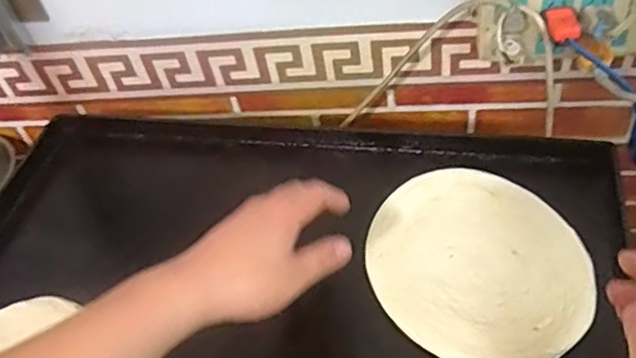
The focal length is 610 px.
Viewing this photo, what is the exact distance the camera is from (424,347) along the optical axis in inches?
21.12

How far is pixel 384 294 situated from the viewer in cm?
57.4

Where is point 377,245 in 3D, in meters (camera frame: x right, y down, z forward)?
(0.060, 0.065, 0.607)

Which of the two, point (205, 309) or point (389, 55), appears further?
point (389, 55)

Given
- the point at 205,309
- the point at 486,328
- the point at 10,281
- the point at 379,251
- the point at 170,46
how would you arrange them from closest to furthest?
1. the point at 205,309
2. the point at 486,328
3. the point at 379,251
4. the point at 10,281
5. the point at 170,46

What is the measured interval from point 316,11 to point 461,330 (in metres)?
0.464

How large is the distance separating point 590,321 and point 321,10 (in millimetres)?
505

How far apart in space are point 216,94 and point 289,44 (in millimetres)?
135

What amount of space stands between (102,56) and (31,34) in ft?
0.280

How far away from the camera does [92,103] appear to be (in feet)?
2.867

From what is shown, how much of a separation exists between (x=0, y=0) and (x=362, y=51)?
17.25 inches

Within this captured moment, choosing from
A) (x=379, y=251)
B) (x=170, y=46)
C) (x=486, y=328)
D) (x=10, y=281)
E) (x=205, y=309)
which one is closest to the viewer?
(x=205, y=309)

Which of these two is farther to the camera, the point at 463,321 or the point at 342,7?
the point at 342,7

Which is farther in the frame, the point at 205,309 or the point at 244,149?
the point at 244,149

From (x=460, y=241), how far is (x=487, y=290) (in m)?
0.058

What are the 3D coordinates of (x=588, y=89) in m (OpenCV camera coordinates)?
(0.355, -0.117, 0.774)

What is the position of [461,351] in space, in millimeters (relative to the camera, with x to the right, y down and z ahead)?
(123, 147, 525)

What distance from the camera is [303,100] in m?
0.836

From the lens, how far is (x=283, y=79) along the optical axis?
2.650ft

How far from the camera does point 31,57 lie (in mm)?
806

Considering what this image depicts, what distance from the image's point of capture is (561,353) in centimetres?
50.2

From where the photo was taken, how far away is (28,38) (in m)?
0.780

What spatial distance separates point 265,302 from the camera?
0.431 meters
